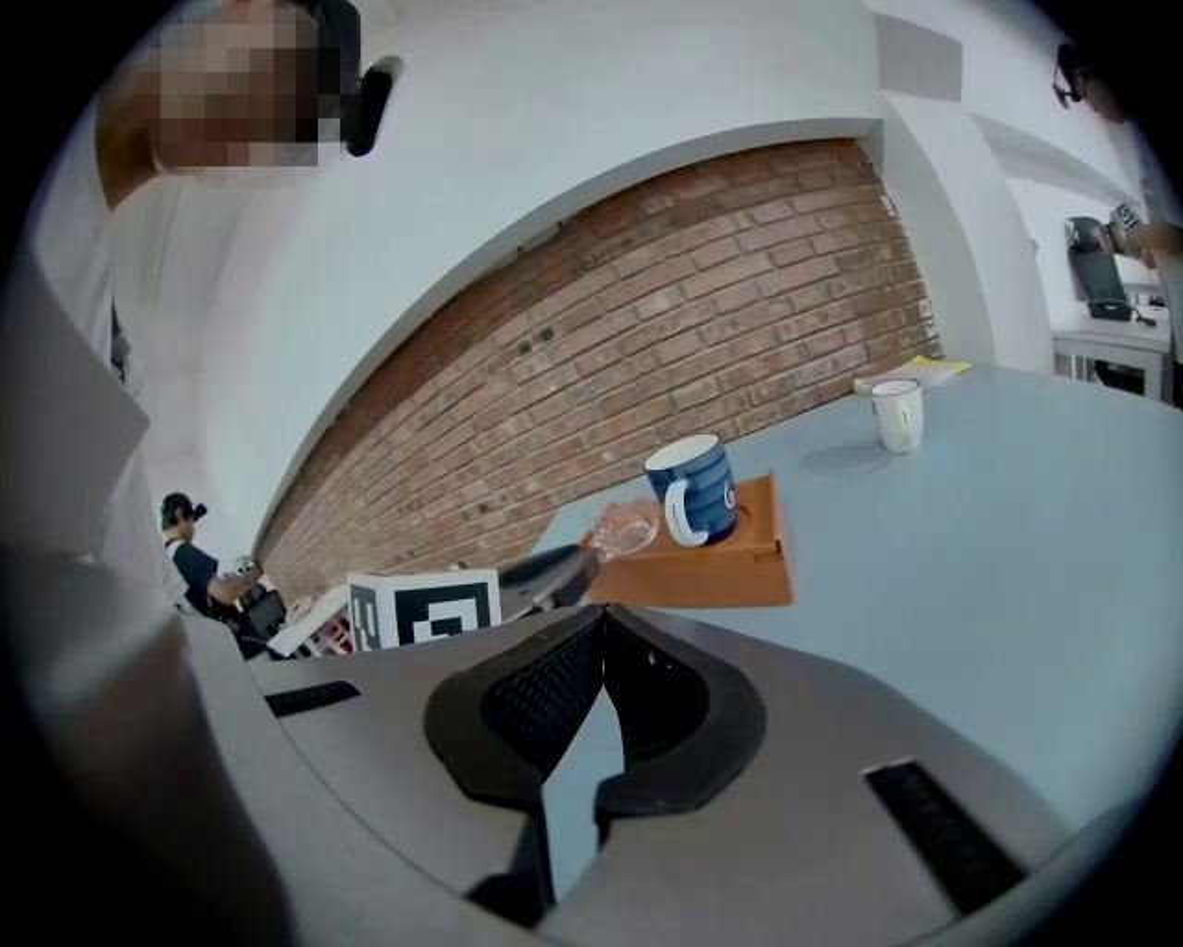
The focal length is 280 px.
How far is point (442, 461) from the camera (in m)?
0.847
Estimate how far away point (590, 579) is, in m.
0.236
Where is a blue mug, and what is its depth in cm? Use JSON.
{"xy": [692, 478], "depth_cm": 22.4}
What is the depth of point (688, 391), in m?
0.650
